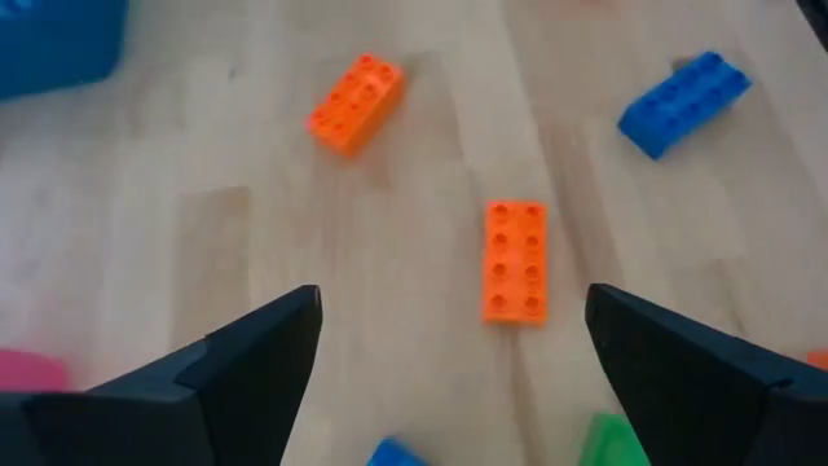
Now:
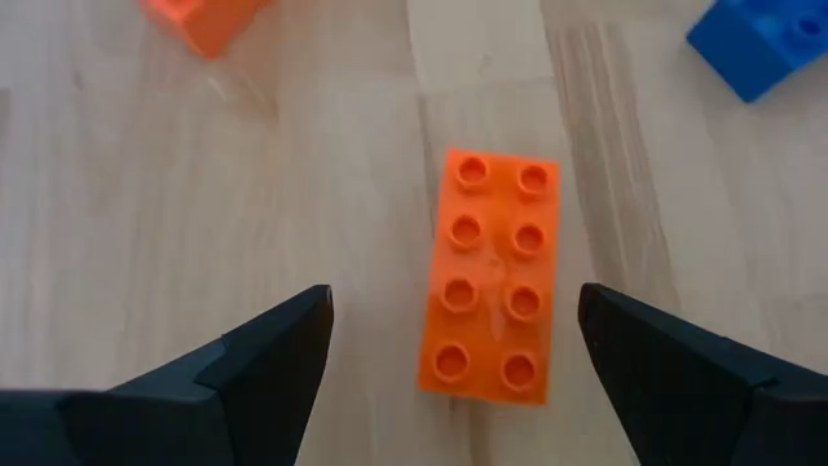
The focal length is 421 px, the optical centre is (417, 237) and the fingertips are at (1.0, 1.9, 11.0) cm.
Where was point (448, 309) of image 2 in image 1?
[494, 277]
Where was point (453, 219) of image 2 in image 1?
[493, 236]
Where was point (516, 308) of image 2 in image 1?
[528, 274]
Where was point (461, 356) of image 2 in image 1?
[503, 299]
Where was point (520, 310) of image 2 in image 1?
[530, 275]
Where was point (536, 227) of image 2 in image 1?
[534, 236]
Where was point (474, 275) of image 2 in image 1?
[506, 261]
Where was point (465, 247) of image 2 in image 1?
[500, 249]
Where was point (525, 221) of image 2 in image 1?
[529, 234]
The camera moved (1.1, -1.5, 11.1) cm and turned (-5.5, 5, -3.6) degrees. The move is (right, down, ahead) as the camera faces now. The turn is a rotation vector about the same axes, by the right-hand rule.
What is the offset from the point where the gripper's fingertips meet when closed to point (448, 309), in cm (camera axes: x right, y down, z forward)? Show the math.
Match in image 1: (494, 277)
Lens distortion: small
With the camera's turn undone = (494, 277) rotated by (5.5, -5, 3.6) degrees = (455, 240)
Shift in y = 240 - 309 = -69 px
Pixels from centre = 240 - 237 = 3 px
Depth = (focal length * move down - pixels from centre * move ahead) / shift = (421 * (-1.5) - 3 * 11.1) / (-69) = (-631.5 - 33.3) / (-69) = -664.8 / (-69) = 9.6 cm
Right of the camera = (x - centre x) * depth / focal length = (448 - 417) * 9.6 / 421 = 0.7 cm
Down from the camera = (y - centre y) * depth / focal length = (309 - 237) * 9.6 / 421 = 1.6 cm
From the fingertips = (right, down, depth) - fingertips = (0.7, 1.6, 9.6) - (1.0, 1.9, 11.0) = (-0.3, -0.3, -1.4) cm
Between the fingers? yes
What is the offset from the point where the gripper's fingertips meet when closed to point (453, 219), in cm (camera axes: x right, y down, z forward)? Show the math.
Match in image 1: (493, 236)
Lens distortion: small
With the camera's turn undone = (493, 236) rotated by (5.5, -5, 3.6) degrees = (457, 199)
Shift in y = 199 - 219 = -20 px
Pixels from centre = 199 - 237 = -38 px
Depth = (focal length * move down - pixels from centre * move ahead) / shift = (421 * (-1.5) - (-38) * 11.1) / (-20) = (-631.5 - (-421.8)) / (-20) = -209.7 / (-20) = 10.5 cm
Right of the camera = (x - centre x) * depth / focal length = (453 - 417) * 10.5 / 421 = 0.9 cm
Down from the camera = (y - centre y) * depth / focal length = (219 - 237) * 10.5 / 421 = -0.4 cm
From the fingertips = (right, down, depth) - fingertips = (0.9, -0.4, 10.5) - (1.0, 1.9, 11.0) = (-0.1, -2.3, -0.5) cm
Between the fingers? no
